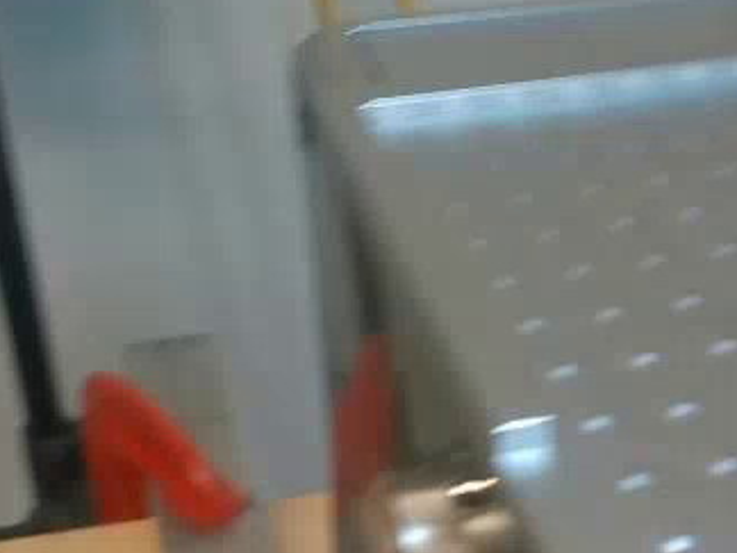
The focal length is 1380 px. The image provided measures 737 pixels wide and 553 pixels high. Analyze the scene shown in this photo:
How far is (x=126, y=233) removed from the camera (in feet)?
3.734

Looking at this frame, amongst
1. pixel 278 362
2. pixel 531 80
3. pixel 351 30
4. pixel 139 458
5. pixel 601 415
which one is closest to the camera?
pixel 601 415

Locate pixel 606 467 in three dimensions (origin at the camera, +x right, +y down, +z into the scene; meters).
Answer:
(0.044, 0.035, 0.251)

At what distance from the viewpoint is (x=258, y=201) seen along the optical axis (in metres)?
1.142

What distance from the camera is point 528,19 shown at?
1.436ft

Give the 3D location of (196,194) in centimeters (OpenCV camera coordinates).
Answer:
(-13.9, -6.6, 113.0)

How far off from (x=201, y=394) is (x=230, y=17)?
418 millimetres

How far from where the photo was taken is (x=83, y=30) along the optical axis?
1.045 metres

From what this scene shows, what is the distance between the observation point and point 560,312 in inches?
11.63

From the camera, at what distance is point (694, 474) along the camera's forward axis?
0.813 ft

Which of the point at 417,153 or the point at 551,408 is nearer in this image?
the point at 551,408

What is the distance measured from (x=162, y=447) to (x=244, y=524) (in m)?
0.054

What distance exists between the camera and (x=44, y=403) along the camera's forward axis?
0.844 meters

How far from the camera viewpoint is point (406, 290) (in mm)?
312

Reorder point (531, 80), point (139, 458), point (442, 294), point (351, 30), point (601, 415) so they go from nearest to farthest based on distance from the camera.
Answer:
1. point (601, 415)
2. point (442, 294)
3. point (531, 80)
4. point (351, 30)
5. point (139, 458)

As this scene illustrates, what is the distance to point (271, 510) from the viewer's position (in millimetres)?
651

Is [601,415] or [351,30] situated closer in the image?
[601,415]

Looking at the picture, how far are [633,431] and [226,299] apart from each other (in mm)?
942

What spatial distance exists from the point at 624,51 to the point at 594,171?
66 millimetres

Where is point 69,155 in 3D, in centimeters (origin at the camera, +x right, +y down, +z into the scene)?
(-23.3, -9.3, 109.7)

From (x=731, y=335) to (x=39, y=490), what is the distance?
622mm

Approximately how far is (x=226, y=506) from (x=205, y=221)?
53.2 centimetres

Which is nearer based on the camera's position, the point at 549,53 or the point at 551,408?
the point at 551,408
